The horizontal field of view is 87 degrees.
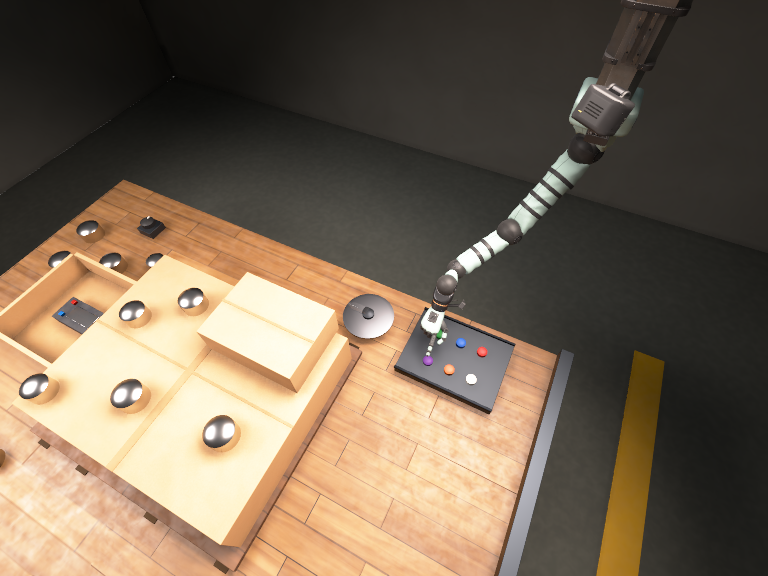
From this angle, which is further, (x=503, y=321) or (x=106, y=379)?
(x=503, y=321)

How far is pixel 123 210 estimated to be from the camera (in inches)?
85.59

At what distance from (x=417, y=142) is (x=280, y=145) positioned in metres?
1.24

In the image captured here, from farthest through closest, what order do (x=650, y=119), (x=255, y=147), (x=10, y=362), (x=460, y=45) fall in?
(x=255, y=147), (x=460, y=45), (x=650, y=119), (x=10, y=362)

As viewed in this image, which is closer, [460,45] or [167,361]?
[167,361]

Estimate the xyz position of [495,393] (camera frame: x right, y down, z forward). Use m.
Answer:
(0.423, 0.400, 1.533)

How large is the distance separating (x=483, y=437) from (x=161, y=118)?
416.8 centimetres

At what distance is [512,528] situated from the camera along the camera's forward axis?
1.27 metres

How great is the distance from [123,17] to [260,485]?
444.3 centimetres

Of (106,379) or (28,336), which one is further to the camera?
(28,336)

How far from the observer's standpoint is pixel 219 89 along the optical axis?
4.21m

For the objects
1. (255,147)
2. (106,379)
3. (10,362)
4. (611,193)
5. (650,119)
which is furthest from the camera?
(255,147)

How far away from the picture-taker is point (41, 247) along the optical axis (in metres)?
2.03

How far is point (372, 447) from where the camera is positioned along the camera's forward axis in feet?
4.81

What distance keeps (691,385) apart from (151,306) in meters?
2.85

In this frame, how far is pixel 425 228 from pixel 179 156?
7.625 feet

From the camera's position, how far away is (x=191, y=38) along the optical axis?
151.99 inches

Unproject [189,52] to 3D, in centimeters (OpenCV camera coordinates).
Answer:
(-193.1, -233.8, 401.1)

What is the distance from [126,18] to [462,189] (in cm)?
348.9

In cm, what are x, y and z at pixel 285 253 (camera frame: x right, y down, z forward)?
(-48.5, -17.0, 198.8)

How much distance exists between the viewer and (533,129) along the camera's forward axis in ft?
9.83

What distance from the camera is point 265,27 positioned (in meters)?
3.39

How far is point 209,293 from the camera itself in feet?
5.27
